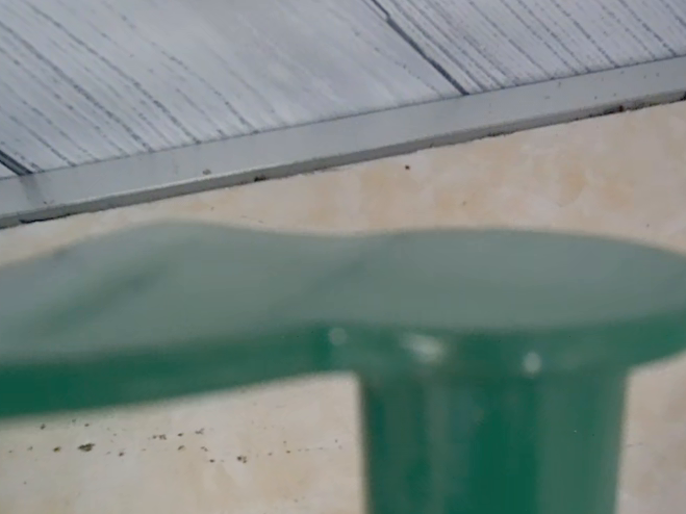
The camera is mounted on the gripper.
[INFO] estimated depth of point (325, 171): 38.1cm
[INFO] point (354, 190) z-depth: 37.2cm
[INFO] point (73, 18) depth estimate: 34.6cm
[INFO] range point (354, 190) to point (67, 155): 14.8cm
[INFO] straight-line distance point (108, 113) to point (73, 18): 5.3cm
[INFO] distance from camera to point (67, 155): 40.9cm
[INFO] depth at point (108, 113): 39.1cm
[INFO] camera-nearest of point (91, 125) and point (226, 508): Point (226, 508)
